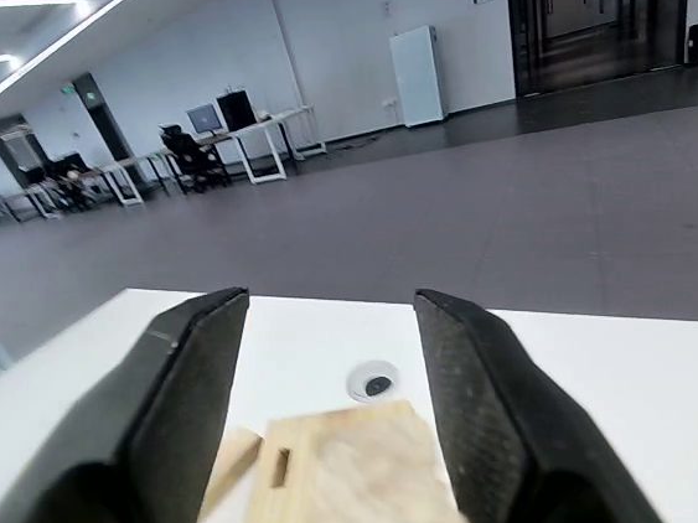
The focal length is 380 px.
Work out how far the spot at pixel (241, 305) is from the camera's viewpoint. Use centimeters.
9.3 centimeters.
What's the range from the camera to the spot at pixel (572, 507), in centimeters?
4.8 centimeters.
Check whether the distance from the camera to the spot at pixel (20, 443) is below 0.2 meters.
Nope.
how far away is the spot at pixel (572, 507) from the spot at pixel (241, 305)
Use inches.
2.9 inches.
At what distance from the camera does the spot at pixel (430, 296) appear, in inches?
3.5 inches.
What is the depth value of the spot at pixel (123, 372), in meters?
0.060 meters.
